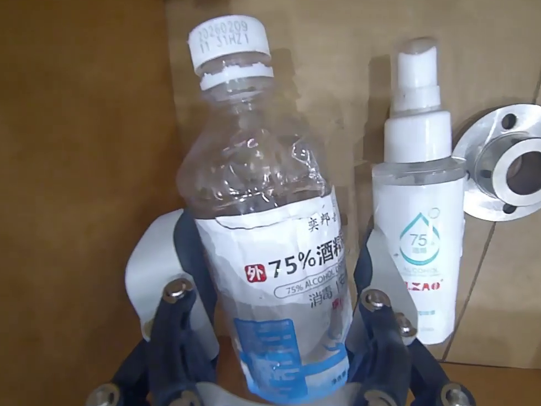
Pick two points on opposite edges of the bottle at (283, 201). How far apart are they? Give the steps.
Physical size ≈ 5.5 cm
Opposite edges: (199, 231), (330, 185)
Apparent size = √((330 - 199)² + (231 - 185)²) = 139 px
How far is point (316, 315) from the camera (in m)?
0.11
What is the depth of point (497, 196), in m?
0.12
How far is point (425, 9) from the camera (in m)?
0.11
